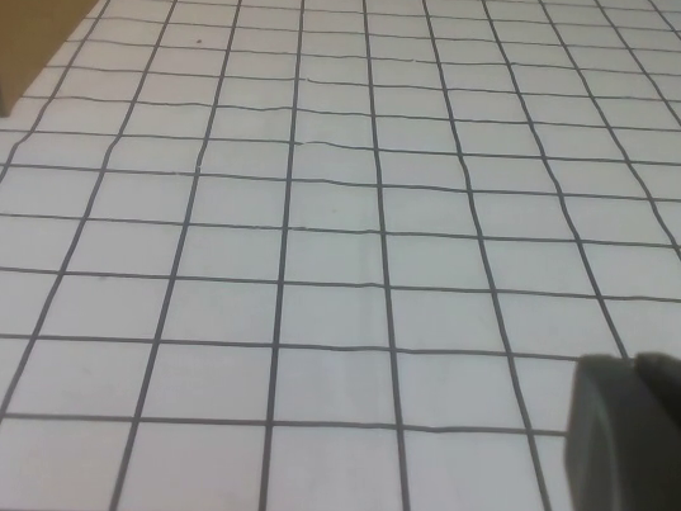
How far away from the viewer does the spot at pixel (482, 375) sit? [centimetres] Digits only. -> 30.2
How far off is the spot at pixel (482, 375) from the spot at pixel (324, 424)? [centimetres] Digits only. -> 6.8
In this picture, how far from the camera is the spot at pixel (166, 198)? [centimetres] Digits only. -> 38.5
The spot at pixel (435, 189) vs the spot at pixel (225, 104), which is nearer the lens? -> spot at pixel (435, 189)
